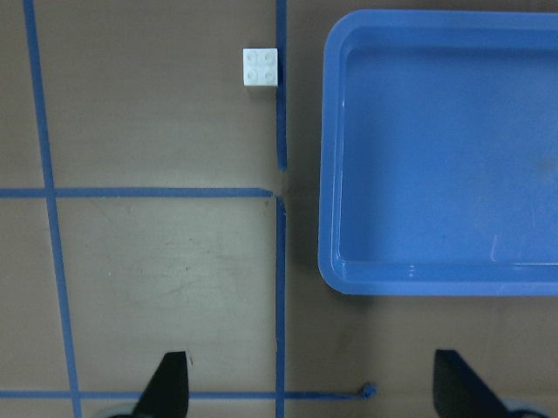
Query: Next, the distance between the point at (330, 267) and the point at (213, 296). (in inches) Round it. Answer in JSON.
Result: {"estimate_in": 5}
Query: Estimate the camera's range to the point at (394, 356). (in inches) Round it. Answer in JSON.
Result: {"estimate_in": 18}
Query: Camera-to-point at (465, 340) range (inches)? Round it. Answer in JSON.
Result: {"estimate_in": 18}
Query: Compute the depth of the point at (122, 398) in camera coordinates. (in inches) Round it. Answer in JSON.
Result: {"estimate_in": 19}
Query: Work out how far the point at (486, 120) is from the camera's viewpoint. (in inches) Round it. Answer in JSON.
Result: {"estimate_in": 16}
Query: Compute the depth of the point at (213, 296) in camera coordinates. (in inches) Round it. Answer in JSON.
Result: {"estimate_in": 18}
